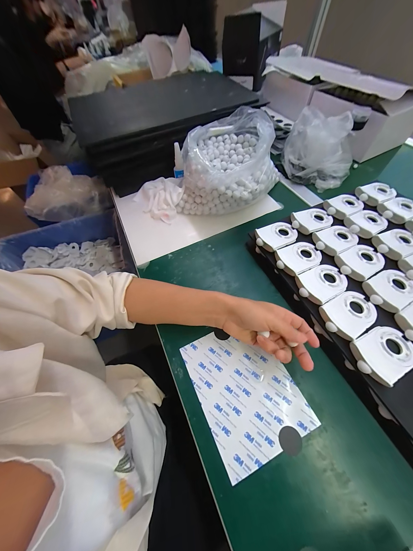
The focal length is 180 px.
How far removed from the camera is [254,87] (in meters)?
0.769

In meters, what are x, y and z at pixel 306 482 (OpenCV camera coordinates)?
(0.120, 0.248, 0.220)

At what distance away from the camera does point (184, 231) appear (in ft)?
1.446

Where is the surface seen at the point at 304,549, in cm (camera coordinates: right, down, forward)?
(10.4, 29.3, 19.6)

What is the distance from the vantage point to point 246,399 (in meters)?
0.266

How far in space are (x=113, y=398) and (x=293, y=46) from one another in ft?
4.754

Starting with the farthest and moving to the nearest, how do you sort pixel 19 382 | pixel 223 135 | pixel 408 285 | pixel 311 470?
pixel 223 135
pixel 408 285
pixel 311 470
pixel 19 382

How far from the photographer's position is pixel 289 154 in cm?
50.2

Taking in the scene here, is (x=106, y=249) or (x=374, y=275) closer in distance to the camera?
(x=374, y=275)

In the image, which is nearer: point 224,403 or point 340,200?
point 224,403

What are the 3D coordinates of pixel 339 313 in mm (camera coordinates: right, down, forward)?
(203, 59, 280)

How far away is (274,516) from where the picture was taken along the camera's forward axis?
0.208 m

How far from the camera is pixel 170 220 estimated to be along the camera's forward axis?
18.22 inches

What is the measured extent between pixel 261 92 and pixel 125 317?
1056mm

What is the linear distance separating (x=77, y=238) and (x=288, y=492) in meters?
1.144

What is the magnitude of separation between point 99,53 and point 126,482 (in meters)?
1.859

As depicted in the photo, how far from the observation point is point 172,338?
0.315 meters

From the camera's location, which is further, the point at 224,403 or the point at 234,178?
the point at 234,178

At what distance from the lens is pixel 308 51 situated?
80.8 cm

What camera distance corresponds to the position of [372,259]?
33.2 cm

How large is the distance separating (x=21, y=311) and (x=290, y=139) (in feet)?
2.112

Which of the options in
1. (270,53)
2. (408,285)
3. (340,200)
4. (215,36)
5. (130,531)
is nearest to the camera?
(130,531)

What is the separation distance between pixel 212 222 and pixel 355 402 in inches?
16.16
